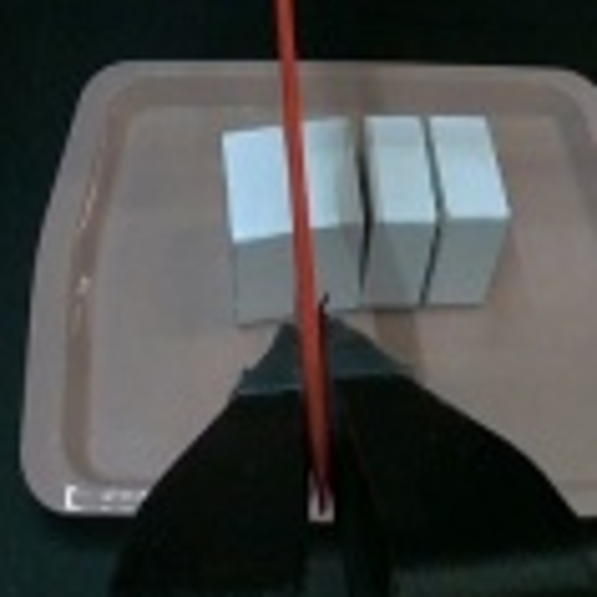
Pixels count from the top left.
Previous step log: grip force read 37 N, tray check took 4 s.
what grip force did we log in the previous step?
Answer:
The logged grip force was 37 N.
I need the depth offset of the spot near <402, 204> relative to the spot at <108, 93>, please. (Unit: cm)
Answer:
-7.2
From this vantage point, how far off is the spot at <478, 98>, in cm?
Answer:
31.2
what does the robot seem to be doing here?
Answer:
probably slicing a white block
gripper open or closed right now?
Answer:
It looks closed on a thin orange-red tool.
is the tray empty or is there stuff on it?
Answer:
not empty
